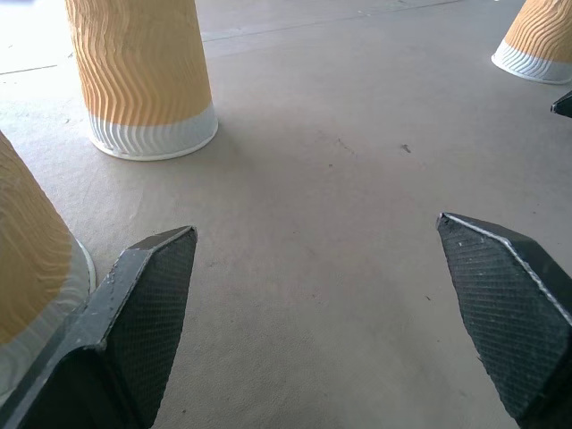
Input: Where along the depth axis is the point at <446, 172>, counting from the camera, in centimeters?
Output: ~20.2 centimeters
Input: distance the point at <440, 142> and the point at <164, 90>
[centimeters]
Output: ~16.9 centimeters
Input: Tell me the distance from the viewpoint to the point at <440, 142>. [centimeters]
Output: ~22.6 centimeters
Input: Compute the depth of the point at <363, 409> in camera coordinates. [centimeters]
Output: ~10.7 centimeters
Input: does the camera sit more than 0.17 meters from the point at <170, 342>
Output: no
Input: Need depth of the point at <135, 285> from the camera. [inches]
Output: ~2.6 inches
